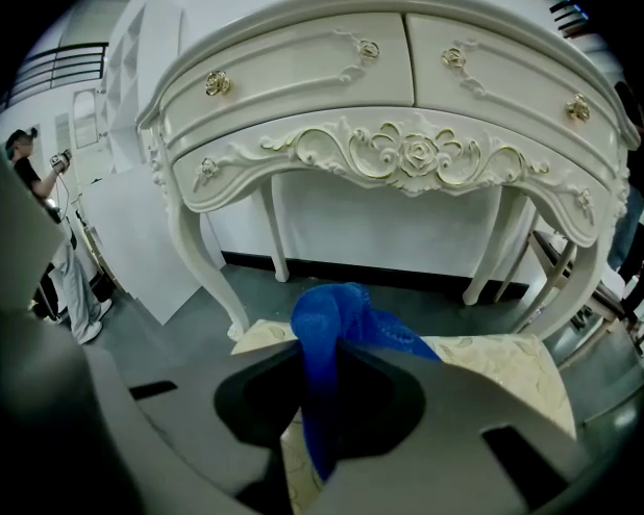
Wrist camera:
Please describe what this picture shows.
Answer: A gripper holds a piece of blue fabric above a patterned cream seat, in front of an ornate white table with carved decoration, while a person stands in the background on the left.
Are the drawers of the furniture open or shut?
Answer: The drawers are shut.
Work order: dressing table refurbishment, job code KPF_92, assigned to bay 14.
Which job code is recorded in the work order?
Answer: The job code recorded is KPF_92.
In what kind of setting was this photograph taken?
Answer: An indoor room with white walls
Estimate the camera's range to the blue cloth near (335, 325). Answer in a sentence.
Answer: I'd estimate 99 millimeters.
Give the depth of the spot at (183, 198) relative to the camera. Answer in a sentence.
Answer: The depth is 218 millimeters.
Give the depth of the spot at (445, 258) relative to the camera. Answer in a sentence.
Answer: It's roughly 575 millimeters from the lens.
Which sits further from the lens, the spot at (212, 293) or the spot at (220, 216)? Answer in a sentence.
Answer: The spot at (220, 216), it's more distant.
